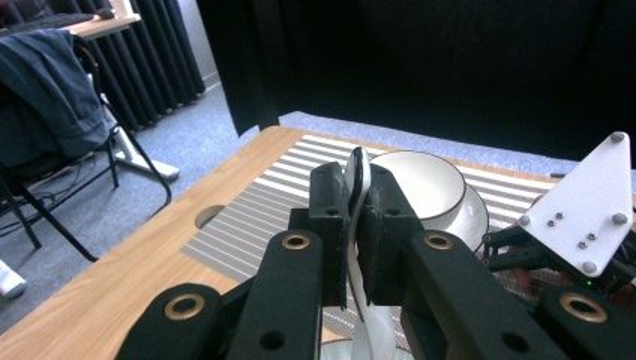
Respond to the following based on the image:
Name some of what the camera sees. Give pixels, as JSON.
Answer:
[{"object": "spoon", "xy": [357, 176]}]

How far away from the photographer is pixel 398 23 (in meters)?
1.17

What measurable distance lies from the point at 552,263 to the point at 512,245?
0.04 m

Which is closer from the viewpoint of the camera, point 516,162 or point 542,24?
point 542,24

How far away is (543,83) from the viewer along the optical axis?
3.416 ft

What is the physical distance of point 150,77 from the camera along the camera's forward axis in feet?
6.74

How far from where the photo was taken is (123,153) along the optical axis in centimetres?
177.0

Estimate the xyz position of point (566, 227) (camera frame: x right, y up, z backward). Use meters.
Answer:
(0.161, -0.030, -0.208)

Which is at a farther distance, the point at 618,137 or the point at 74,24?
the point at 74,24

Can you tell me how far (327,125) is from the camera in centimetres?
177.8

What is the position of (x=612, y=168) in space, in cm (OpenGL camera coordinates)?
(18.4, 0.7, -20.1)

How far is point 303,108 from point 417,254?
163.5 centimetres

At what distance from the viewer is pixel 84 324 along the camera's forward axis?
34.1 centimetres

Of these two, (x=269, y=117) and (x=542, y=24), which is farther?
(x=269, y=117)

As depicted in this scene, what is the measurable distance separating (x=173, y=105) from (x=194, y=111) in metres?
0.15

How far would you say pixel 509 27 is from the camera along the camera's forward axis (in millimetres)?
1004

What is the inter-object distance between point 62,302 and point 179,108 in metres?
2.20

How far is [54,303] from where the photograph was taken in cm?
36.8
